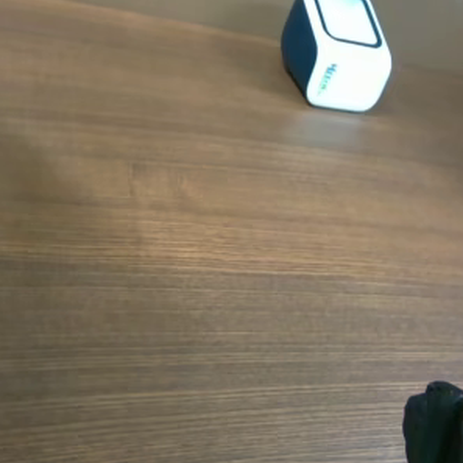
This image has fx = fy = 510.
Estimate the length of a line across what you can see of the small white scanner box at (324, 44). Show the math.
Real size ≈ 11.5 cm
Edge pixels: (282, 38), (388, 53)
Size in the image = sqrt((388 - 282)^2 + (53 - 38)^2) = 107 px
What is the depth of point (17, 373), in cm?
24.2
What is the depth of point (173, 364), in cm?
26.8
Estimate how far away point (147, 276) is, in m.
0.31
